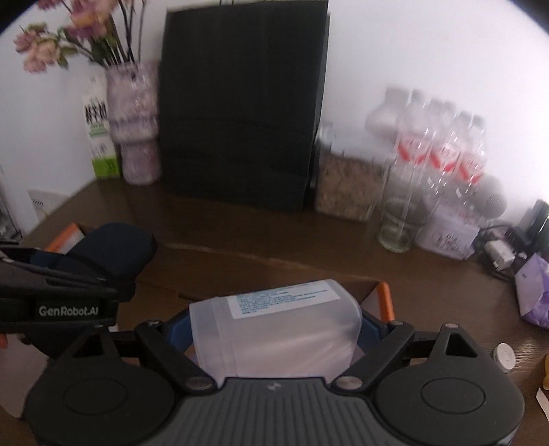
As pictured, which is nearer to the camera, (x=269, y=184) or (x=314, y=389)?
(x=314, y=389)

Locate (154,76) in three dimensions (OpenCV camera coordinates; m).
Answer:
(-0.204, -0.291, 0.324)

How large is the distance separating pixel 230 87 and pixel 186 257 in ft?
0.819

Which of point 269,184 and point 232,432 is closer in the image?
point 232,432

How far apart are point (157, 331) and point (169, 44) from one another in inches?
16.14

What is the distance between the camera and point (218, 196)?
415 millimetres

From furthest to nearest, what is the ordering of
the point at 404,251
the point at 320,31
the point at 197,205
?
the point at 197,205, the point at 404,251, the point at 320,31

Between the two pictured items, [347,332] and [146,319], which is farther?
[146,319]

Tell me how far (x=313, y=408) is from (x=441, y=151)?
0.442 metres

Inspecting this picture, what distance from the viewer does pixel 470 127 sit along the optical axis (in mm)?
310

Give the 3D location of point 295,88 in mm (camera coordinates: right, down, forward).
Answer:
(26, -206, 284)

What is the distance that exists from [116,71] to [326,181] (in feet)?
1.319

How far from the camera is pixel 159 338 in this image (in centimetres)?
7.7

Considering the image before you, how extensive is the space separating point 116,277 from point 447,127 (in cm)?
49.5

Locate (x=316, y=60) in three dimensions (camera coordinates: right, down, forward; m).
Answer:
(0.050, -0.232, 0.251)

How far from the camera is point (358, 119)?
15.48 inches

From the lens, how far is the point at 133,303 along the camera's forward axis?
0.243 meters

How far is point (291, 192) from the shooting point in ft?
1.249

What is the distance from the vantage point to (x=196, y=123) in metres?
0.350

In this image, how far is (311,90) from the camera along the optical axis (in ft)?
0.911

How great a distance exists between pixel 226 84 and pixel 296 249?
0.256 meters

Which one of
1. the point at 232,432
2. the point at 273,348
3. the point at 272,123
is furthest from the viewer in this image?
the point at 272,123

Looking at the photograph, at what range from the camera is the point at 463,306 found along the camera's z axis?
273 millimetres
